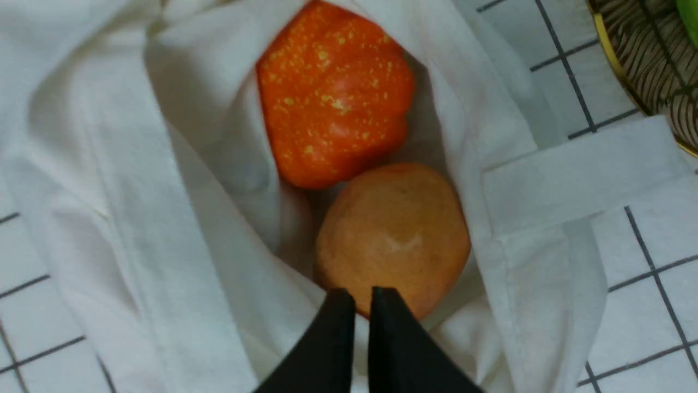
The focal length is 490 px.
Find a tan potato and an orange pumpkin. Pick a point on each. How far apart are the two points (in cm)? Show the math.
Tan potato: pixel (396, 235), depth ~ 18.4 cm
Orange pumpkin: pixel (332, 92), depth ~ 20.0 cm
Offset across the image ~ 6.2 cm
Depth offset = 20.0 - 18.4 = 1.6 cm
Straight-line distance = sqrt(offset across the image**2 + depth offset**2) = sqrt(6.2**2 + 1.6**2) = 6.4 cm
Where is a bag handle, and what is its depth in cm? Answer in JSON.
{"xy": [577, 174], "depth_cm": 16.2}
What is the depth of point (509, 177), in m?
0.171
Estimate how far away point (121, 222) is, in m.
0.153
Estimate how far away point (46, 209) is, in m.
0.209
